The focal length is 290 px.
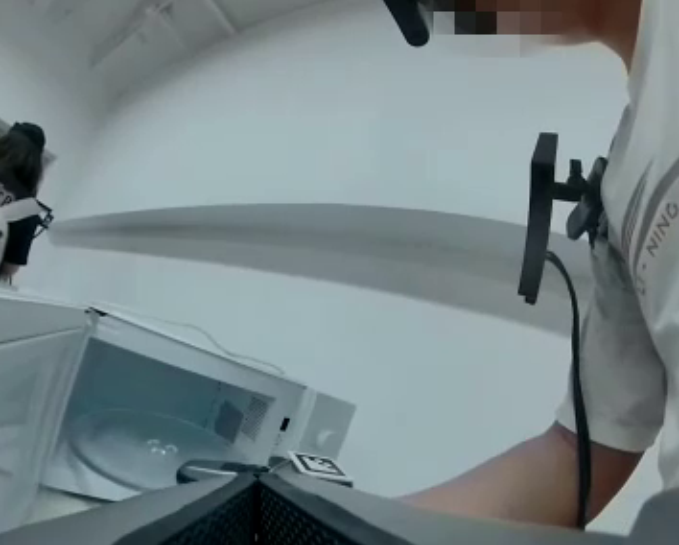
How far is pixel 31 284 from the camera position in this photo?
1737mm

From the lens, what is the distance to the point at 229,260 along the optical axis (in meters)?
1.03

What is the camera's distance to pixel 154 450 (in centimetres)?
36.1

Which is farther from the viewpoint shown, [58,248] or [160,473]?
[58,248]

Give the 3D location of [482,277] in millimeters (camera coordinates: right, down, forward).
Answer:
(371, 4, 763)

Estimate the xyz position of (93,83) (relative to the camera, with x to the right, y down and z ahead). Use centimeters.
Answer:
(-226.4, -209.7, 208.1)

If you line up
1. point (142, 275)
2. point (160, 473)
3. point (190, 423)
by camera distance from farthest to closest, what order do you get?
point (142, 275) > point (190, 423) > point (160, 473)

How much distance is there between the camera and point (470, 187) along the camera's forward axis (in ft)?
2.32

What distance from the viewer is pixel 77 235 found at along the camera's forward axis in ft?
5.52

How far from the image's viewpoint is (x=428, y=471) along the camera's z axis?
58.5 centimetres

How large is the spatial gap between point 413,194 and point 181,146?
1.13 m

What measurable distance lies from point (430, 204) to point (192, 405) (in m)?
0.70

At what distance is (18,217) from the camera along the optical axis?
26.12 inches

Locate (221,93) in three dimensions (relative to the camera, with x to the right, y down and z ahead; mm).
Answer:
(-552, -969, 1364)

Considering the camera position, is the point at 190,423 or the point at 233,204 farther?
the point at 233,204

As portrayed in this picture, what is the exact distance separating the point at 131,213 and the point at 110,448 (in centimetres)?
124.8

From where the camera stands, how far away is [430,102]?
0.88 meters

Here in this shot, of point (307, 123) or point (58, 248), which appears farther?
point (58, 248)

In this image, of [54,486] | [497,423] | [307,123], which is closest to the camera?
[54,486]

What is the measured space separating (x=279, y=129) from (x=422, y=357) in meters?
0.90

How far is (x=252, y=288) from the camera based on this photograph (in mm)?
942

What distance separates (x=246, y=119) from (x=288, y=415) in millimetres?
1174

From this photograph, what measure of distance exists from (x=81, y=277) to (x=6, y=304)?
200.5 cm
